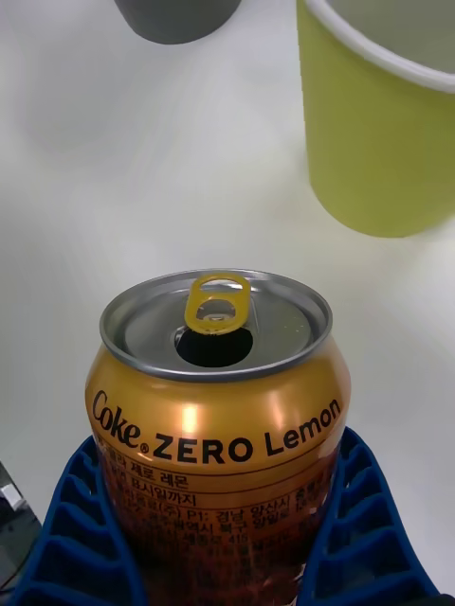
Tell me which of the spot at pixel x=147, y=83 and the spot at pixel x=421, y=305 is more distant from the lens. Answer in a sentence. Of the spot at pixel x=147, y=83 and the spot at pixel x=421, y=305, the more distant from the viewpoint is the spot at pixel x=147, y=83.
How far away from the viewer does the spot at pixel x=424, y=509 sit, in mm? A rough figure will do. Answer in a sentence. The distance between the lens and the spot at pixel x=424, y=509 is 318mm.
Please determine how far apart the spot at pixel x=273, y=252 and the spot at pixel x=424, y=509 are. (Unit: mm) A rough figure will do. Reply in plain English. Straight-line distance, the spot at pixel x=273, y=252 to the spot at pixel x=424, y=509: 269mm.
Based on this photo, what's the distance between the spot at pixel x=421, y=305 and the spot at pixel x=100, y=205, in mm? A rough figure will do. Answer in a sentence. The segment joining the spot at pixel x=421, y=305 and the spot at pixel x=100, y=205 has a length of 353mm.
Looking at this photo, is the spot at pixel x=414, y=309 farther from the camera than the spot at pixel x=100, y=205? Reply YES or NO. NO.
